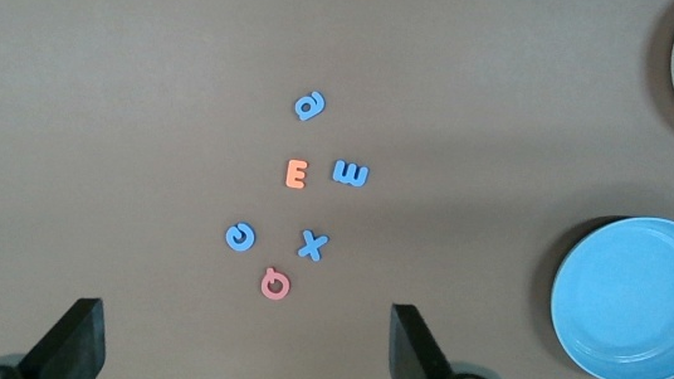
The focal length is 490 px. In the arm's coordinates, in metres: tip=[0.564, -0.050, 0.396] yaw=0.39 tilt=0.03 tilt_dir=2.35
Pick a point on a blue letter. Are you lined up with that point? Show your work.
Blue letter: at (347, 174)
Where the gripper would land: (274, 176)
Offset right in the picture ≈ 0.084 m
Offset up in the picture ≈ 0.001 m
Picture right, in the arm's axes = (cos(yaw), sin(yaw)) = (cos(0.39), sin(0.39)) = (0.925, 0.380)
Picture up, in the arm's axes = (-sin(yaw), cos(yaw)) = (-0.380, 0.925)
Move = offset right × picture right + offset up × picture up = 0.084 × (0.925, 0.380) + 0.001 × (-0.380, 0.925) = (0.077, 0.033) m
Goal = tip + move = (0.564, -0.050) + (0.077, 0.033) = (0.641, -0.017) m
Length of the move = √(0.077² + 0.033²) = 0.084 m
Lined up (within 0.02 m)? 0.084 ≥ 0.02, so no
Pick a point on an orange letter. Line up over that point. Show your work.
Orange letter: at (294, 175)
Where the gripper would land: (274, 176)
Offset right in the picture ≈ 0.023 m
Offset up in the picture ≈ 0.001 m
Picture right, in the arm's axes = (cos(yaw), sin(yaw)) = (cos(0.39), sin(0.39)) = (0.925, 0.380)
Picture up, in the arm's axes = (-sin(yaw), cos(yaw)) = (-0.380, 0.925)
Move = offset right × picture right + offset up × picture up = 0.023 × (0.925, 0.380) + 0.001 × (-0.380, 0.925) = (0.021, 0.010) m
Goal = tip + move = (0.564, -0.050) + (0.021, 0.010) = (0.585, -0.040) m
Length of the move = √(0.021² + 0.010²) = 0.023 m
Lined up before the move (within 0.02 m)? 0.023 ≥ 0.02, so no
